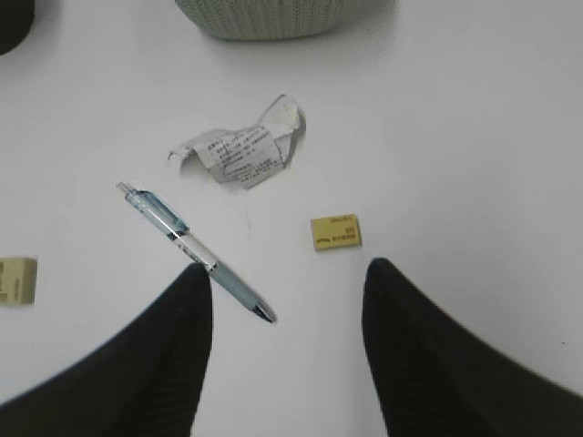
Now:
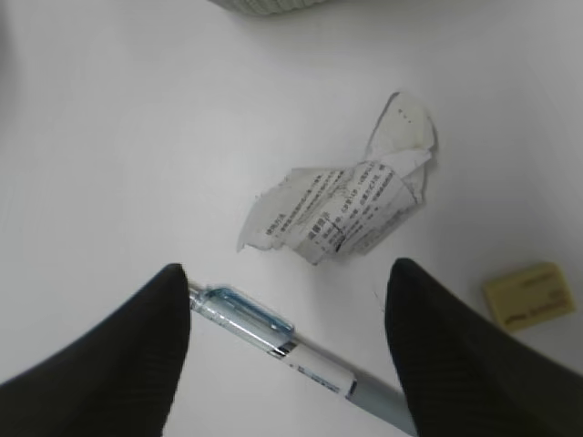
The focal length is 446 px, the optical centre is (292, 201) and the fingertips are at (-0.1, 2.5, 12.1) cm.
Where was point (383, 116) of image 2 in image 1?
[273, 105]
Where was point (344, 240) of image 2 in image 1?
[229, 161]
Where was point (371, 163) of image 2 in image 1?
[257, 125]
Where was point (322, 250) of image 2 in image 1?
[214, 161]
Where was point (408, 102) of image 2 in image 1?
[290, 102]
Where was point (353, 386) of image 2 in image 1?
[214, 267]
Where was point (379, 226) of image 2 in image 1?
[254, 164]
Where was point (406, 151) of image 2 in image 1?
[280, 125]
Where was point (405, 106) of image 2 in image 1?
[287, 103]
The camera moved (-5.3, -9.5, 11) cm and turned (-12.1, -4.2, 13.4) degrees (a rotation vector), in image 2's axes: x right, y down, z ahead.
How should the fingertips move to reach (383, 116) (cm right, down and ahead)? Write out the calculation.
Same point in image 1: (273, 105)
Lens distortion: small
With the camera's turn undone = (273, 105) rotated by (12.1, 4.2, -13.4) degrees = (271, 5)
Shift in x = 271 - 383 = -112 px
Pixels from centre = 271 - 292 = -21 px
Depth = (focal length * move right - pixels from centre * move ahead) / shift = (446 * (-5.3) - (-21) * 11) / (-112) = (-2363.8 - (-231)) / (-112) = -2132.8 / (-112) = 19.0 cm
Right of the camera = (x - centre x) * depth / focal length = (383 - 292) * 19.0 / 446 = 3.9 cm
Down from the camera = (y - centre y) * depth / focal length = (116 - 201) * 19.0 / 446 = -3.6 cm
Offset = (right, down, depth) - fingertips = (3.9, -3.6, 19.0) - (-0.1, 2.5, 12.1) = (4.0, -6.1, 6.9) cm
Would the fingertips close on that exact spot? no
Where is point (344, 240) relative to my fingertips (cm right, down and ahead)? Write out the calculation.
Same point in image 1: (229, 161)
Lens distortion: small
With the camera's turn undone = (229, 161) rotated by (12.1, 4.2, -13.4) degrees = (241, 77)
Shift in y = 77 - 240 = -163 px
Pixels from centre = 77 - 201 = -124 px
Depth = (focal length * move down - pixels from centre * move ahead) / shift = (446 * (-9.5) - (-124) * 11) / (-163) = (-4237 - (-1364)) / (-163) = -2873 / (-163) = 17.6 cm
Right of the camera = (x - centre x) * depth / focal length = (344 - 292) * 17.6 / 446 = 2.1 cm
Down from the camera = (y - centre y) * depth / focal length = (240 - 201) * 17.6 / 446 = 1.5 cm
Offset = (right, down, depth) - fingertips = (2.1, 1.5, 17.6) - (-0.1, 2.5, 12.1) = (2.2, -1.0, 5.5) cm
Would the fingertips close on that exact spot? no
